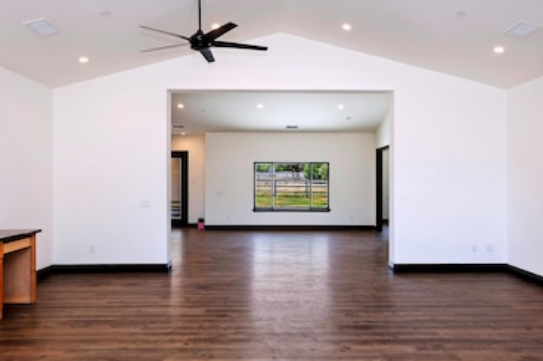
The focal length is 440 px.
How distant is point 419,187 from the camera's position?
6.31 metres

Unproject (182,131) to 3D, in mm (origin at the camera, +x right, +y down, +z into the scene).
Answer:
(-2452, -1341, 12093)

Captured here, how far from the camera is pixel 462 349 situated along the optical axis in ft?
11.4

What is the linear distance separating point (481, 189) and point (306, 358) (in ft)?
13.9

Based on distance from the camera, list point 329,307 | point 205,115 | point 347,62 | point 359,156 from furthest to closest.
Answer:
point 359,156 → point 205,115 → point 347,62 → point 329,307

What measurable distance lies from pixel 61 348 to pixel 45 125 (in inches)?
144

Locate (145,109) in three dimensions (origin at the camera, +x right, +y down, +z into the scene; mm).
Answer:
(-1817, -1022, 6341)

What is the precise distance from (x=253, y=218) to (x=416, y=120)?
265 inches

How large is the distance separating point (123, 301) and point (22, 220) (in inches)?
73.5

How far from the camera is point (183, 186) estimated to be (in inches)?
496

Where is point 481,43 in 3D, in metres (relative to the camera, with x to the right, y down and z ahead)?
(2.38, -1.55, 4.90)

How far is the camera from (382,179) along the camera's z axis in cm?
1221

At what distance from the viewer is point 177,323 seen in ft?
13.6

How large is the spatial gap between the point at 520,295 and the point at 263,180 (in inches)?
314

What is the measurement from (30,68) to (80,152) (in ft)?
4.53

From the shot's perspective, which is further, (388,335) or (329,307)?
(329,307)

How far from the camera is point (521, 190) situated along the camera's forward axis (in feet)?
19.3

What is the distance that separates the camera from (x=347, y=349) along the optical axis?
3.48 meters

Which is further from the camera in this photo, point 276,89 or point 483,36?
point 276,89

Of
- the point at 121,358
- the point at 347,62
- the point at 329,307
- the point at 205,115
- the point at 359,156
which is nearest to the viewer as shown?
the point at 121,358

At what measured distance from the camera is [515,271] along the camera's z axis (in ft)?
19.8

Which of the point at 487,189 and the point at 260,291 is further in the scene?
the point at 487,189

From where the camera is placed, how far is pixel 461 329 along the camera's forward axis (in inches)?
155
